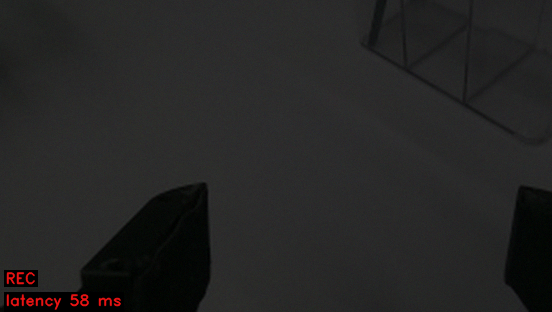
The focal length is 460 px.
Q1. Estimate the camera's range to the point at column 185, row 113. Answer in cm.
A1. 28.3

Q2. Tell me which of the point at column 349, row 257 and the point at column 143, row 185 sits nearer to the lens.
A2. point at column 349, row 257

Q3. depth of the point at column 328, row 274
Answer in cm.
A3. 19.2

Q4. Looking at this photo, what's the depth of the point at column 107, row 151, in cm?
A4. 28.0

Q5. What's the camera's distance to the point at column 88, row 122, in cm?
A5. 30.3

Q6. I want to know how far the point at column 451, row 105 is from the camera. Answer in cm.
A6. 23.2

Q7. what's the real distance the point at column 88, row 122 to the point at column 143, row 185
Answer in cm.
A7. 7.7

